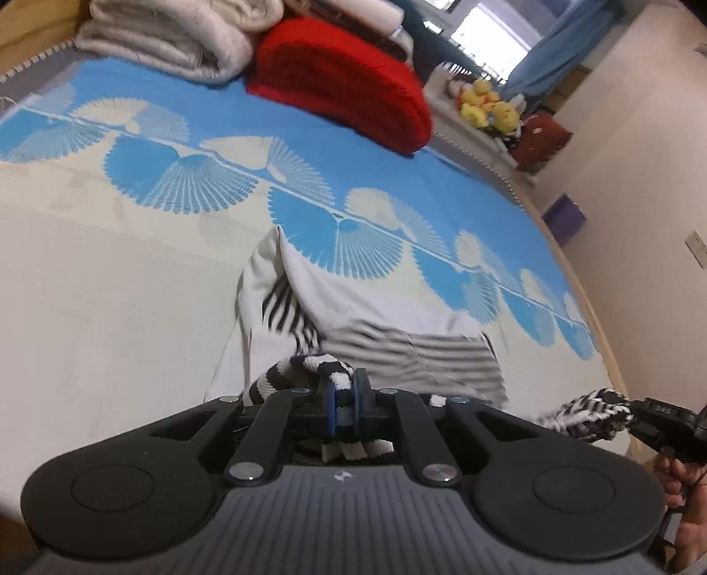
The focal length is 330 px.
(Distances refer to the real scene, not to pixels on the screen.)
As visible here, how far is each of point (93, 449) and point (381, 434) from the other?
0.083 metres

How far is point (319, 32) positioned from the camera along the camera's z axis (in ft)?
2.134

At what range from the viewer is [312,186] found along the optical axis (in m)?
0.602

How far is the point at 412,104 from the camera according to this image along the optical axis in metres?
0.808

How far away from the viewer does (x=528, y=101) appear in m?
1.621

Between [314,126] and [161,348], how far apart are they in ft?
2.312

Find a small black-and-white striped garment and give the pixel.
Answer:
(376, 341)

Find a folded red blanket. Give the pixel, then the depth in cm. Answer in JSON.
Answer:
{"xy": [336, 84], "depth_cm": 75.1}

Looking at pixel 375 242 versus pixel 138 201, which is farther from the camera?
pixel 375 242

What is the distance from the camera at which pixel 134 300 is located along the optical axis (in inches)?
11.89

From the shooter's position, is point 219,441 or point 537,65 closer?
point 219,441

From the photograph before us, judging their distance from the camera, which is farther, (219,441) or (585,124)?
(585,124)

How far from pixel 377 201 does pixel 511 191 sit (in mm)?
1178

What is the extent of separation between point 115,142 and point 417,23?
943mm

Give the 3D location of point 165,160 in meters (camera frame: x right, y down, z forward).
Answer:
(-0.291, -0.219, 0.439)

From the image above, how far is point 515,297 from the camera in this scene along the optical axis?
785 millimetres

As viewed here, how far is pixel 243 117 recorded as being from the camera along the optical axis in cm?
63.7

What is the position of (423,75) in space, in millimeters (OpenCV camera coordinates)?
(272, -769, 934)

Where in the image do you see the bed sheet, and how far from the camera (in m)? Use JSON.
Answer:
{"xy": [111, 310], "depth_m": 0.280}

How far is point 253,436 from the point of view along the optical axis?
2.87 inches
